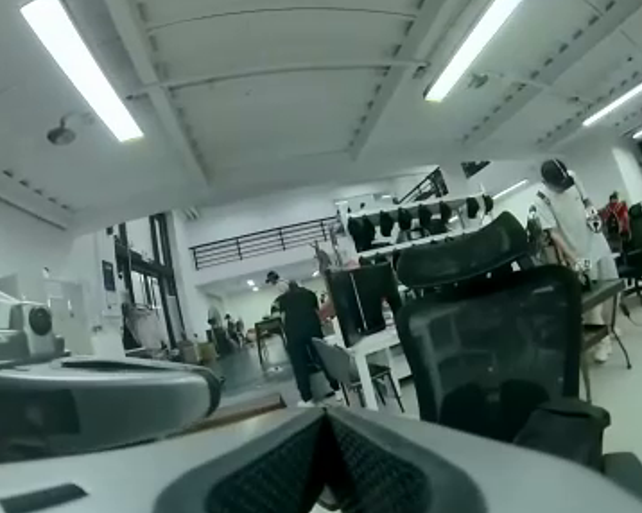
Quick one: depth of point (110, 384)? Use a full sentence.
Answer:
Point (110, 384) appears at a camera distance of 0.08 m.
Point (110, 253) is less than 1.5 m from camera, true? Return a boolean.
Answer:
False
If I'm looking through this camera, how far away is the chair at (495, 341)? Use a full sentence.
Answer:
The chair at (495, 341) is at a depth of 0.61 m.
